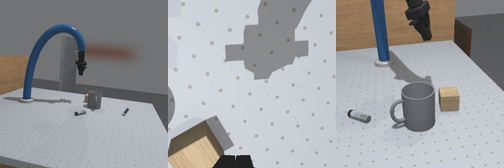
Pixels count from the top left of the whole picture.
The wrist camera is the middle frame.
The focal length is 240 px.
what is distance of the block at (x=194, y=150) to the camera
Round it. Write numbers in words.
twenty-nine centimetres
Say the depth of the spot at (x=203, y=163). Round it. Write numbers in words.
thirty centimetres
How far does the camera sit from the spot at (x=247, y=54)? Round it. Write numbers in words.
thirty-four centimetres
Of the two, the spot at (x=240, y=28) and the spot at (x=300, y=158), which is closest to the camera?
the spot at (x=240, y=28)
quick q: the spot at (x=204, y=17) under 50 centimetres from the cam?
yes
Now find how far the block at (x=194, y=150) is from the spot at (x=247, y=54). Round it. Write numbers in words.
fourteen centimetres
How far off is the spot at (x=291, y=23) from whoever took this picture? Round it. Write numbers in words.
thirty-four centimetres
